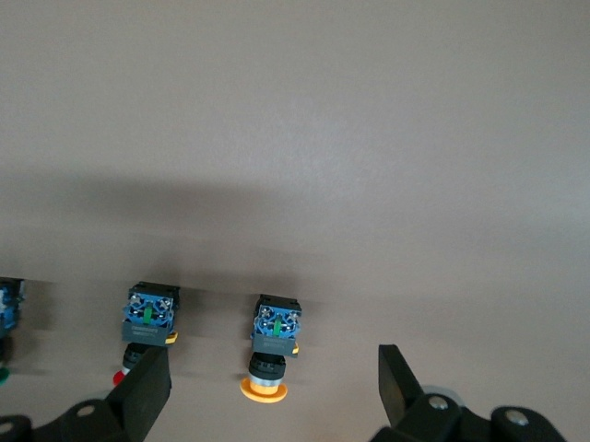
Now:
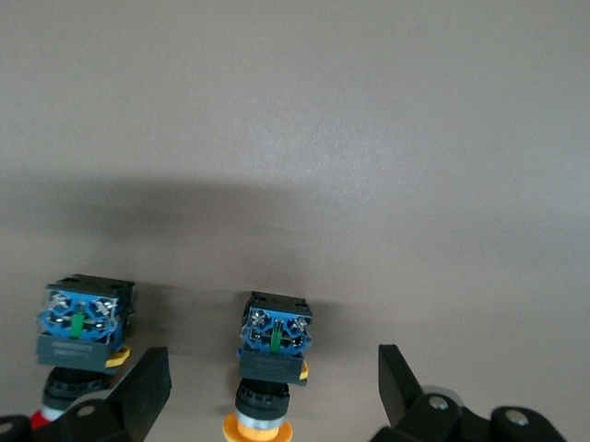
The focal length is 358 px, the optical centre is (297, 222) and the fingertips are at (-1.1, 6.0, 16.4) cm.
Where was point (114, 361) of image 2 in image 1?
[170, 340]
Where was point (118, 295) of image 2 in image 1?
[173, 296]
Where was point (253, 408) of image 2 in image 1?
[261, 372]
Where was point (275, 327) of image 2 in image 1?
[277, 318]
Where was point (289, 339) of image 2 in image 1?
[286, 326]
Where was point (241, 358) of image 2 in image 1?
[253, 339]
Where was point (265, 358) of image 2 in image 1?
[270, 339]
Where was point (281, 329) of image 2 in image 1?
[281, 319]
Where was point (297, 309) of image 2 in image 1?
[291, 306]
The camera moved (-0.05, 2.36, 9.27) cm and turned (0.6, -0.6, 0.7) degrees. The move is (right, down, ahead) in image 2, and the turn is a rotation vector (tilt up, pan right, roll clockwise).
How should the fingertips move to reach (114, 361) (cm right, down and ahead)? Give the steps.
Same point in image 1: (170, 340)
Lens distortion: small
Corrected for the turn = (170, 340) rotated by (-0.6, 0.6, -0.7) degrees = (175, 345)
Shift in x = 175 - 114 = 61 px
Pixels from centre = 175 - 297 = -122 px
Depth = (focal length · move right - pixels from centre · move ahead) / shift = (358 · (-0.05) - (-122) · 9.27) / 61 = (-17.9 - (-1130.94)) / 61 = 1113.04 / 61 = 18.2 cm
Right of the camera ≈ -9.4 cm
Down from the camera ≈ 7.2 cm
From the fingertips = (right, down, depth) - fingertips = (-9.4, 7.2, 18.2) - (-1.1, 6.0, 16.4) = (-8.3, 1.2, 1.8) cm
Would closing now pinch that exact spot? no
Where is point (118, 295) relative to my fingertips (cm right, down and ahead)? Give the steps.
Same point in image 1: (173, 296)
Lens distortion: small
Corrected for the turn = (173, 296) rotated by (-0.6, 0.6, -0.7) degrees = (178, 301)
Shift in x = 178 - 118 = 60 px
Pixels from centre = 178 - 297 = -119 px
Depth = (focal length · move right - pixels from centre · move ahead) / shift = (358 · (-0.05) - (-119) · 9.27) / 60 = (-17.9 - (-1103.13)) / 60 = 1085.23 / 60 = 18.1 cm
Right of the camera = (x - centre x) · depth / focal length = (118 - 297) · 18.1 / 358 = -9.1 cm
Down from the camera = (y - centre y) · depth / focal length = (295 - 222) · 18.1 / 358 = 3.7 cm
From the fingertips = (right, down, depth) - fingertips = (-9.1, 3.7, 18.1) - (-1.1, 6.0, 16.4) = (-8.0, -2.3, 1.7) cm
Would closing now pinch that exact spot? no
